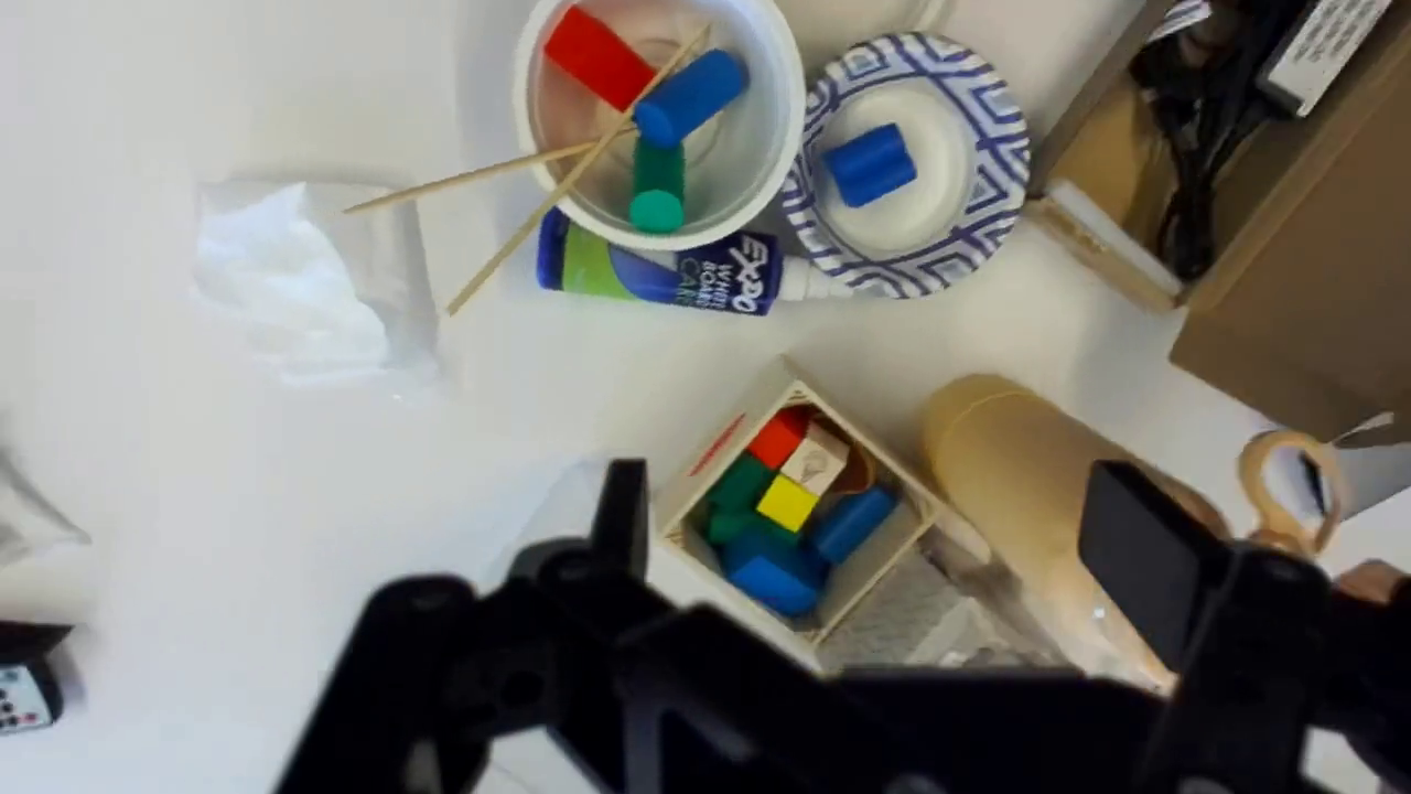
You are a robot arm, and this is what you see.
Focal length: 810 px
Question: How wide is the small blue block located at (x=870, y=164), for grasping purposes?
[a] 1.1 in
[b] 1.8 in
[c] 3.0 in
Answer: [b] 1.8 in

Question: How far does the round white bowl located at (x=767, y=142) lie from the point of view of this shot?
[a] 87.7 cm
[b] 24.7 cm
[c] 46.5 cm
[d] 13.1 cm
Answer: [c] 46.5 cm

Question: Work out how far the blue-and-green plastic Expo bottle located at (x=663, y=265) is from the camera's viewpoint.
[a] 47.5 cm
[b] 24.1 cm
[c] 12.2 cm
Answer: [a] 47.5 cm

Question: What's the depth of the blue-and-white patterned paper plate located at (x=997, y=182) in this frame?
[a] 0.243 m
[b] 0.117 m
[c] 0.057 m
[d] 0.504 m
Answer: [d] 0.504 m

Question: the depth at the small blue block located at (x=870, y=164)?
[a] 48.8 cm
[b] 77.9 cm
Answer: [a] 48.8 cm

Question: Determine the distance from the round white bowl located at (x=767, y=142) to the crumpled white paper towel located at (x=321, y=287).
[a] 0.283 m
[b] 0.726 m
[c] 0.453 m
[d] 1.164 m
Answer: [a] 0.283 m

